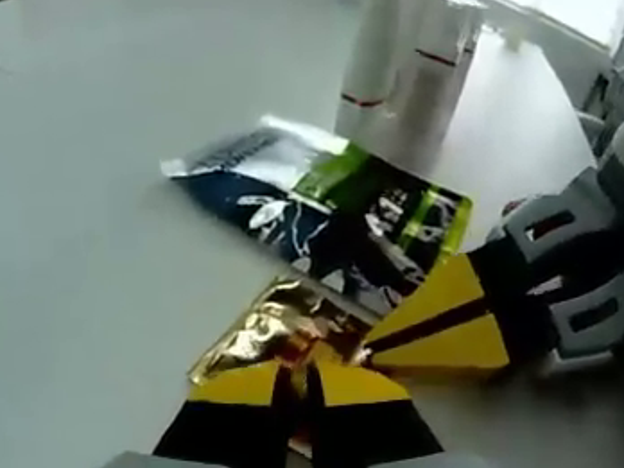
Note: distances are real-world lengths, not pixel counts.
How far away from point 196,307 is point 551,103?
0.660m

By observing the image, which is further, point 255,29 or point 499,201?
point 255,29

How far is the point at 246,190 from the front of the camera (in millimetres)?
200

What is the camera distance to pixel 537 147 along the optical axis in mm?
358

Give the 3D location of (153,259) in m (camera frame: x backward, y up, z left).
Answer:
(-0.161, -0.013, 0.071)

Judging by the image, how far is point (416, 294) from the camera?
0.453ft

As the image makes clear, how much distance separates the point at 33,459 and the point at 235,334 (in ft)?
0.309

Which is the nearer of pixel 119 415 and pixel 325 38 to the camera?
pixel 119 415

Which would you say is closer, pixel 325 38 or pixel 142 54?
pixel 142 54

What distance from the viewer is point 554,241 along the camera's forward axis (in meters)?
0.128

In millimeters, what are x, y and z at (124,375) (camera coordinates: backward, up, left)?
(-120, -54, 67)

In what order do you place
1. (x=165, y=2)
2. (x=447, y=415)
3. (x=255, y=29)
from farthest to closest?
1. (x=165, y=2)
2. (x=255, y=29)
3. (x=447, y=415)

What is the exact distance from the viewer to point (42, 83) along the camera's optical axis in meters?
0.261

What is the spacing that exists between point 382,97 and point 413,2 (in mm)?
68

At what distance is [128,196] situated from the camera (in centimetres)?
18.6

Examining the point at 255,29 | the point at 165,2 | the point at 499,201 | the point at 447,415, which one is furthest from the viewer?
the point at 165,2

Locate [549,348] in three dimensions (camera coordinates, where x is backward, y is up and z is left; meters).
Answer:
(-0.120, -0.046, -0.090)

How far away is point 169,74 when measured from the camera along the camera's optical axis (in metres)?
0.310

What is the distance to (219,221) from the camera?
18.8 centimetres

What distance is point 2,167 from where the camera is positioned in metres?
0.177

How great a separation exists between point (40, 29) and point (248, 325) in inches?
21.09

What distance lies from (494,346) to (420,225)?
0.099 meters

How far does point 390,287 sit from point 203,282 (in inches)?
3.30
